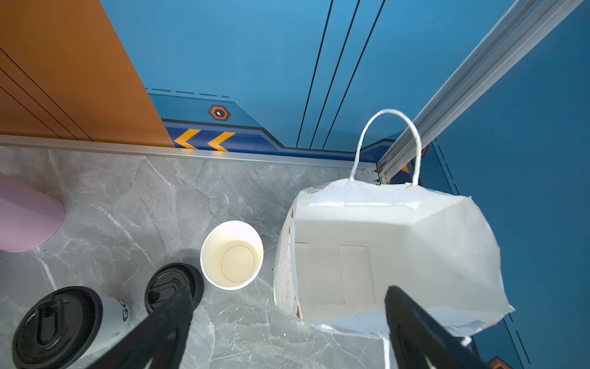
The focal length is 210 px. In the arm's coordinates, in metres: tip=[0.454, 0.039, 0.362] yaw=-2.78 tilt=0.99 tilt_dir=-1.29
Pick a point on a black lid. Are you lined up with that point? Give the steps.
Black lid: pixel (177, 274)
Going straight down, the gripper lands at: (264, 302)
Offset right in the image ~ -0.154 m
Offset up in the image ~ 0.041 m
Image right, in the arm's axes = (cos(yaw), sin(yaw)) = (cos(-2.78), sin(-2.78)) = (-0.935, -0.354)
Image up, in the arm's axes = (-sin(yaw), cos(yaw)) = (0.354, -0.935)
Move = offset right * image right + offset up * image up = -0.154 * (-0.935, -0.354) + 0.041 * (0.354, -0.935) = (0.159, 0.016) m
Goal = tip + move = (0.454, 0.039) + (0.159, 0.016) = (0.613, 0.055) m
Length of the move = sqrt(0.159**2 + 0.016**2) = 0.160 m
Lined up (within 0.02 m)? 0.160 >= 0.02, so no
